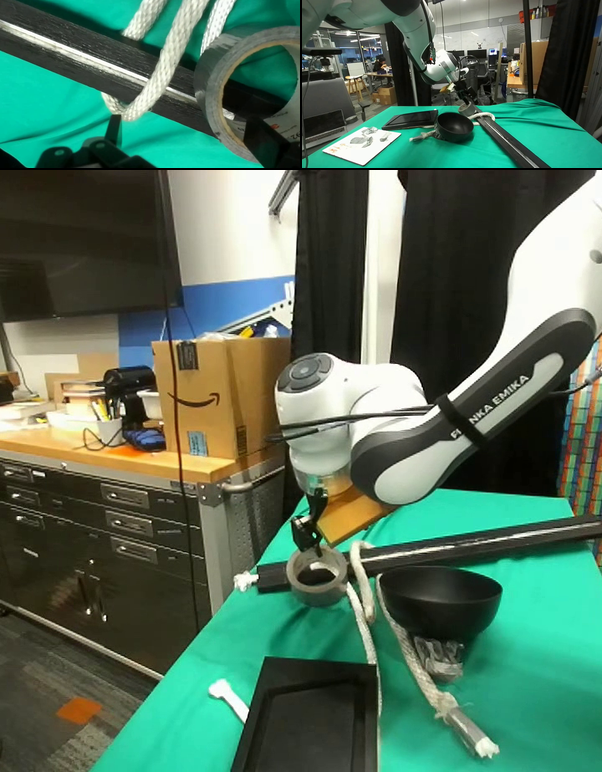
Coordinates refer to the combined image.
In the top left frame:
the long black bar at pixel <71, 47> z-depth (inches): 9.1
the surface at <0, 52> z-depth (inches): 12.1
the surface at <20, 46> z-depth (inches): 9.8
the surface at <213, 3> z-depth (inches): 7.5
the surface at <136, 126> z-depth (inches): 11.4
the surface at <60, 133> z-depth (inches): 14.5
